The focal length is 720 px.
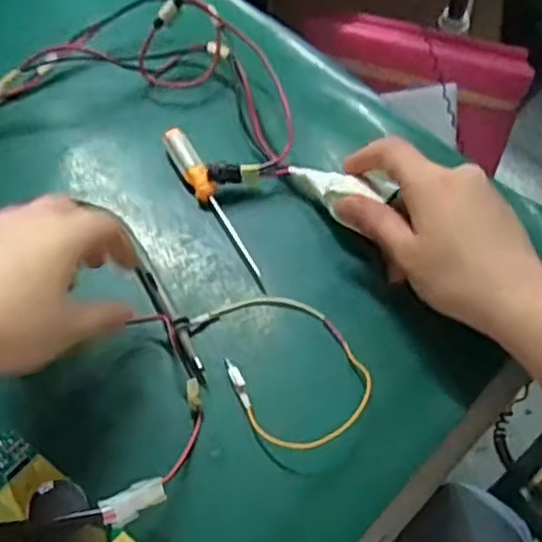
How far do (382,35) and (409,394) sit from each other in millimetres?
618

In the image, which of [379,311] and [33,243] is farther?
[379,311]

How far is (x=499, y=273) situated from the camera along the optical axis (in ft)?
1.284

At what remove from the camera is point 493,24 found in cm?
130.0

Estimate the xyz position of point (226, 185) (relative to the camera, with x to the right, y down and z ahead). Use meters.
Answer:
(-0.028, -0.052, 0.479)

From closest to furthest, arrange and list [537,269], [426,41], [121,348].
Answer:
1. [537,269]
2. [121,348]
3. [426,41]

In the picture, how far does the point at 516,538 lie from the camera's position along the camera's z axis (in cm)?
67.5

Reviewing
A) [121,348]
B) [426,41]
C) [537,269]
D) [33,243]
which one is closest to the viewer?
[33,243]

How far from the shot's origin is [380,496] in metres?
0.399

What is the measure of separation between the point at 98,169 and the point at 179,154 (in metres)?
0.060

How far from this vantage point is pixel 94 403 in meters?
0.414

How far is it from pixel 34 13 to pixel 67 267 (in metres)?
0.319

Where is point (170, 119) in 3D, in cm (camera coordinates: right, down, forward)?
(-7.0, -10.1, 52.4)

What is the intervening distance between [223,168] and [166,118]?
0.075 metres

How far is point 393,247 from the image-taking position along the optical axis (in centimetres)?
41.5

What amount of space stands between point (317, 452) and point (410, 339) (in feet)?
0.298

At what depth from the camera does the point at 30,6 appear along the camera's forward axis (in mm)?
584

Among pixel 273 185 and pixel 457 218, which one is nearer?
pixel 457 218

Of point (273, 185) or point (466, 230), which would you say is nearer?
point (466, 230)

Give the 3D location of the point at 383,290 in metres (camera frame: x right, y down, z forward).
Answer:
(0.070, 0.014, 0.454)

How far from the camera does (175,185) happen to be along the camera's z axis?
0.496 m

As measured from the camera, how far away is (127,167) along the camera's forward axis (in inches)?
19.89

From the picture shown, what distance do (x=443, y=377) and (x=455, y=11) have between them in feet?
2.518
